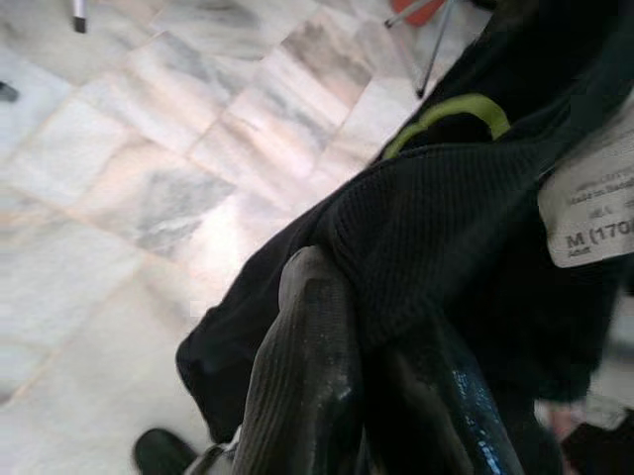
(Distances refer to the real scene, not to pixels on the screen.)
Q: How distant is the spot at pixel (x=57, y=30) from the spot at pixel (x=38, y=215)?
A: 499 mm
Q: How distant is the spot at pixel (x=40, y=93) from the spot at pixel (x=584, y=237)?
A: 1021 mm
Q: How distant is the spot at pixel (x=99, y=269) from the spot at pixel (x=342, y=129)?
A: 742 mm
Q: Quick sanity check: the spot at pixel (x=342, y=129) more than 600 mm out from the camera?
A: yes
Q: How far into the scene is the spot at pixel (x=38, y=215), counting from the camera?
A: 704 mm
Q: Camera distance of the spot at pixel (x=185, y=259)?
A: 778 mm
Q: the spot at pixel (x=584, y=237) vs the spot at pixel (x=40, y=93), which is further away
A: the spot at pixel (x=40, y=93)
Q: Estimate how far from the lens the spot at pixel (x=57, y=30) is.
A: 914 mm
